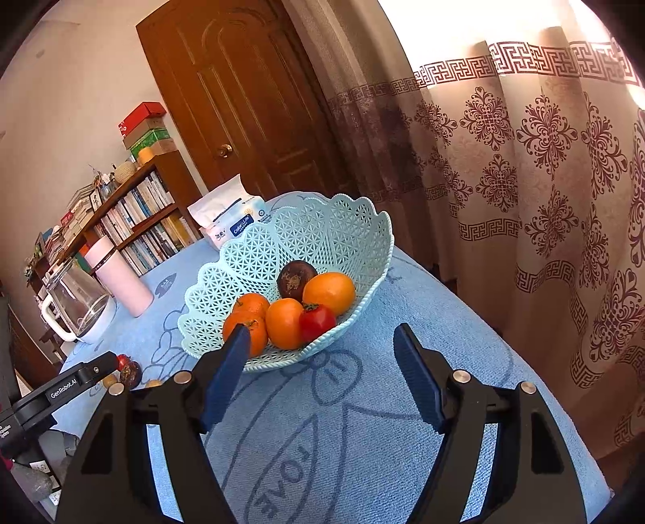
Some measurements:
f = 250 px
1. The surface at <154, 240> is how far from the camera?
119.2 centimetres
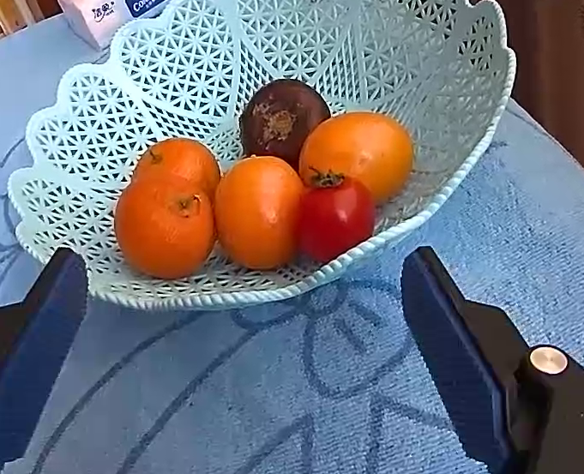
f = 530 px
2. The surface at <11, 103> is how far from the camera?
37.0 centimetres
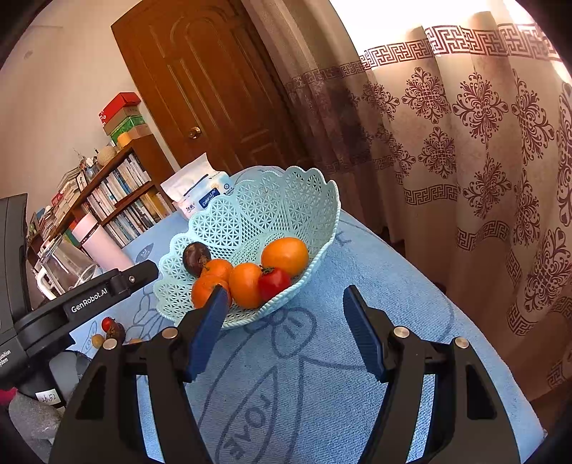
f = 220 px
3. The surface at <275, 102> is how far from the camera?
108.3 centimetres
